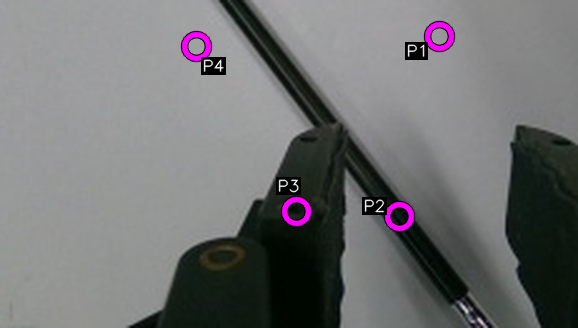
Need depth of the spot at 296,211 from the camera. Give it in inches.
2.9 inches

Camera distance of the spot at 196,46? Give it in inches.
6.0 inches

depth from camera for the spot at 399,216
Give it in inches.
5.1 inches

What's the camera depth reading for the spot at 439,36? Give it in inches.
5.4 inches

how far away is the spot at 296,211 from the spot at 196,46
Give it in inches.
3.5 inches

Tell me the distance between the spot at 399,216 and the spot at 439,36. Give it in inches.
1.9 inches

